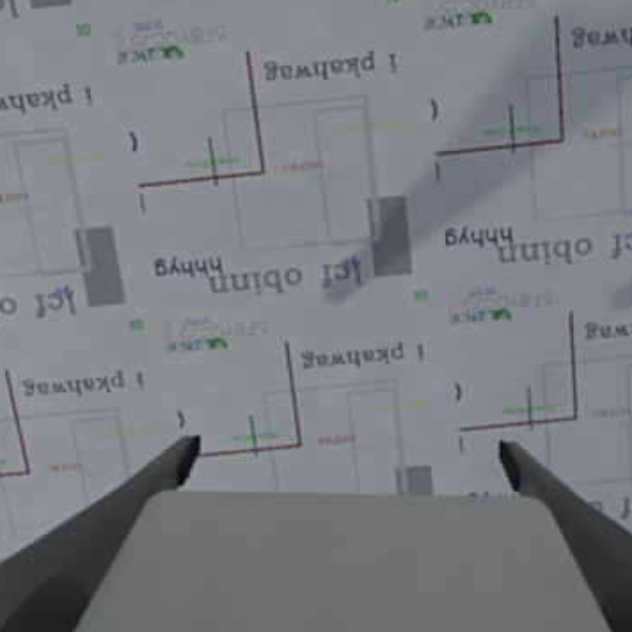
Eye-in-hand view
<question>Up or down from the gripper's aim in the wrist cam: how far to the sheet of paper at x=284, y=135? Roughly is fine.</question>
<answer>74 millimeters up</answer>
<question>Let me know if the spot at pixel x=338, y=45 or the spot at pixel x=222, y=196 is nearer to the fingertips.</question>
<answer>the spot at pixel x=222, y=196</answer>
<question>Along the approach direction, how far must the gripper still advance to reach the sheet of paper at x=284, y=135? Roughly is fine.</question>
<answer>30 millimeters</answer>
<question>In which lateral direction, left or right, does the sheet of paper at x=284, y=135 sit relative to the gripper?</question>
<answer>left</answer>
